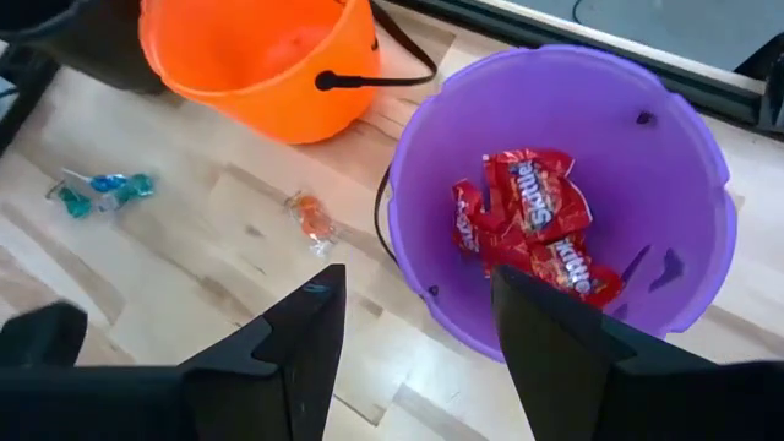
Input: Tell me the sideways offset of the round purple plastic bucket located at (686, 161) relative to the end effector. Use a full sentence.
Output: I need to move sideways to line up with the round purple plastic bucket located at (686, 161), and the move is 151mm to the right.
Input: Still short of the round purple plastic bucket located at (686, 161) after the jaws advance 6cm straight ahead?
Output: Yes.
